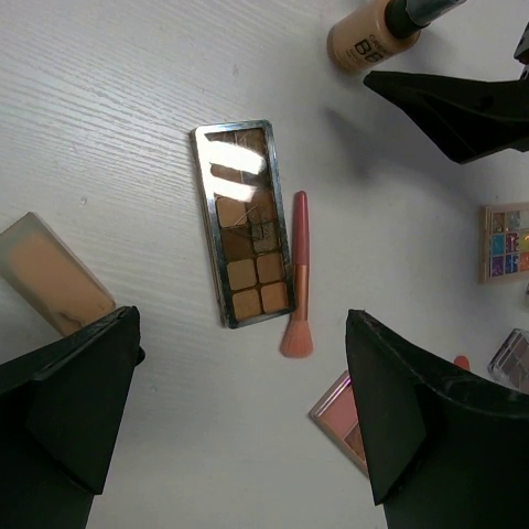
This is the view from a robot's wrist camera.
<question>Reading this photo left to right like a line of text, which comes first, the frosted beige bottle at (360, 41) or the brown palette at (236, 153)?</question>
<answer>The brown palette.</answer>
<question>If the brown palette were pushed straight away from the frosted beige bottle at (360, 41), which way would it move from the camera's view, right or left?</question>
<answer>Left.</answer>
